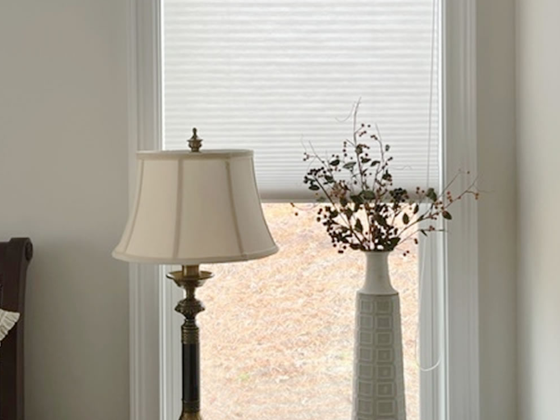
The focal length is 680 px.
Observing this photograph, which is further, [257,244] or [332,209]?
[332,209]

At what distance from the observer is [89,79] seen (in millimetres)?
2023

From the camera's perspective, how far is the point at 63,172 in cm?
203

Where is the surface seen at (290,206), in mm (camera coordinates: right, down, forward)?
(31, -10, 2100)

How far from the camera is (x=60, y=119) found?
6.64 ft

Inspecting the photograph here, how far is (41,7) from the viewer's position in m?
2.02

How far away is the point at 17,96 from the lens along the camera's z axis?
2.02 m

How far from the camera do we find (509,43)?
79.8 inches

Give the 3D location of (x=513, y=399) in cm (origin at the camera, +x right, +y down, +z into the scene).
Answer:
(70, 57, 205)

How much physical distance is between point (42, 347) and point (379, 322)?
100 cm

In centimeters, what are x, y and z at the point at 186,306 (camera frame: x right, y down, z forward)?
(-23, 23, 165)

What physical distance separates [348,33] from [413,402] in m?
1.15

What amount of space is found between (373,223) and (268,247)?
1.29 feet

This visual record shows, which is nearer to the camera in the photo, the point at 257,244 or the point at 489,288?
the point at 257,244

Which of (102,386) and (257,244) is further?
(102,386)

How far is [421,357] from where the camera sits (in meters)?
2.11

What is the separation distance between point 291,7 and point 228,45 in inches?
8.5

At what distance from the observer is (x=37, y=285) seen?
6.66 feet

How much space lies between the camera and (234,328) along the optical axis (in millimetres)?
2112

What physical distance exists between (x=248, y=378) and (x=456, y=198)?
84cm

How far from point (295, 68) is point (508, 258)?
0.85 meters
